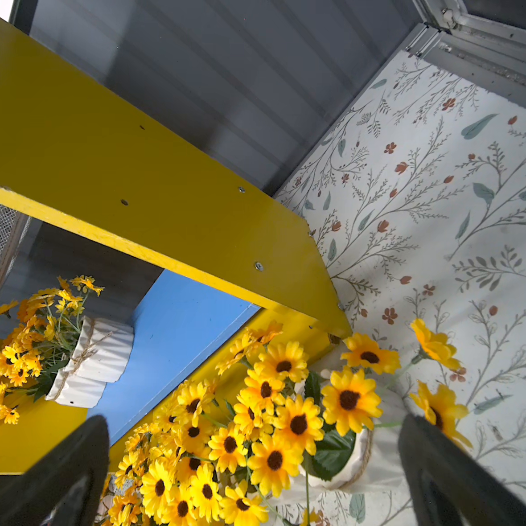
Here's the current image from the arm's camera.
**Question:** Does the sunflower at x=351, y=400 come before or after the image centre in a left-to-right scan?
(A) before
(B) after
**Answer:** (B)

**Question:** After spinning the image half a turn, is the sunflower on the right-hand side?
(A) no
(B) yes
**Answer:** (A)

